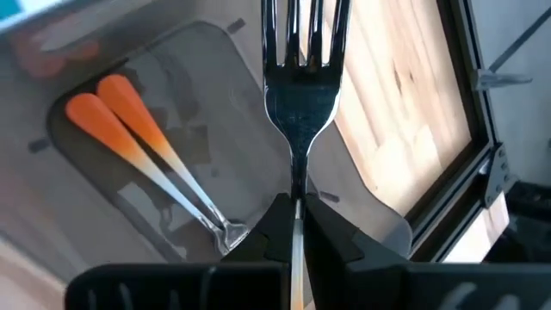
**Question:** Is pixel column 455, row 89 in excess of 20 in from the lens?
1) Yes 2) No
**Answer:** 2

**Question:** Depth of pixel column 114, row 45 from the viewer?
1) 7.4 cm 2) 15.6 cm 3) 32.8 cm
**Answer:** 2

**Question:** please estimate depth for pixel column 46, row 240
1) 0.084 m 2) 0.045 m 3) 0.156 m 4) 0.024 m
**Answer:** 3

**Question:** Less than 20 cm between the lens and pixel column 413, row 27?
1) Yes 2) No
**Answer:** 2

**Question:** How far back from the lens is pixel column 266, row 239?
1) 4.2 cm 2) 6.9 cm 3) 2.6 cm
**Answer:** 2

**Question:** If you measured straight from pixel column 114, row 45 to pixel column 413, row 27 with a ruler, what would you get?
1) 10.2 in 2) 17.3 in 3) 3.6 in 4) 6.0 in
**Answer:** 1

